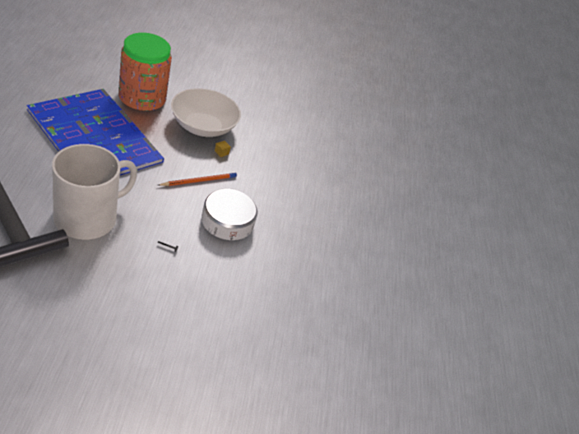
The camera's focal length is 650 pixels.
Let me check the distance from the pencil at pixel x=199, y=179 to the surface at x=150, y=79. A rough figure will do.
21 cm

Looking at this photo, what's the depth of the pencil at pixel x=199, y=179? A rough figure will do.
107 cm

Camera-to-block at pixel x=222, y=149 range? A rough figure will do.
112 cm

